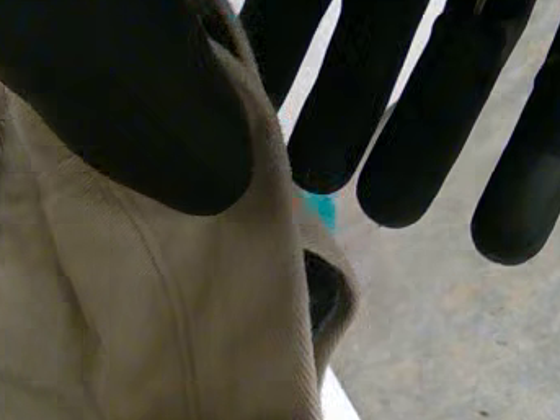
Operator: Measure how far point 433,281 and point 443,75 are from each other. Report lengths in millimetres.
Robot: Around 537 millimeters.
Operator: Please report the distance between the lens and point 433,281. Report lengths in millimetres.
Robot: 645 millimeters.
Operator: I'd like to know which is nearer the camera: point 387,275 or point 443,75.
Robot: Point 443,75, by the look of it.
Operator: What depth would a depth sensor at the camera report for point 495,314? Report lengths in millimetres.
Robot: Approximately 591 millimeters.
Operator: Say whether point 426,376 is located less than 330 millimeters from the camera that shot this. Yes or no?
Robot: No
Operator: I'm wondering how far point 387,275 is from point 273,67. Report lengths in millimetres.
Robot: Around 562 millimeters.
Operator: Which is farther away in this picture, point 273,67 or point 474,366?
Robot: The farther one is point 474,366.
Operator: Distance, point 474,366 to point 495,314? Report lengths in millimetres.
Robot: The distance is about 54 millimeters.
